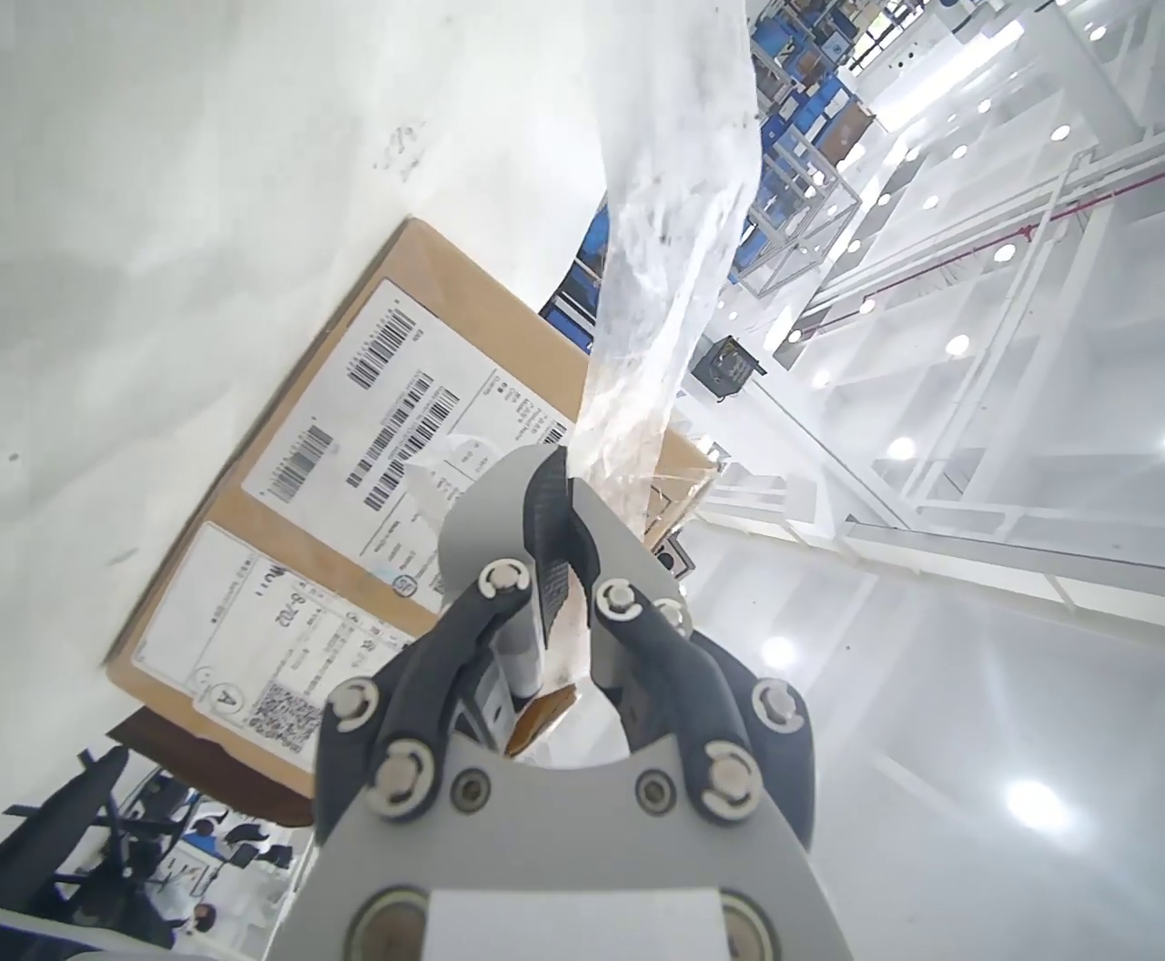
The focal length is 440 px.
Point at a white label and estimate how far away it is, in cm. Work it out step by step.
Location: (402, 381)
Edge pixels: (333, 548), (480, 352)
Span in pixels = √((480 - 333)² + (548 - 352)²) = 245 px
True span ≈ 10.1 cm
Distance = focal length × true span / span in pixels = 440 × 10.1 / 245 = 18.1 cm
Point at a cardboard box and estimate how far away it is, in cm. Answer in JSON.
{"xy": [301, 575], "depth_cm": 17.8}
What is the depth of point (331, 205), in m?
0.12
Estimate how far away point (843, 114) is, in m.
4.45
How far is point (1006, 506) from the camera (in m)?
3.96
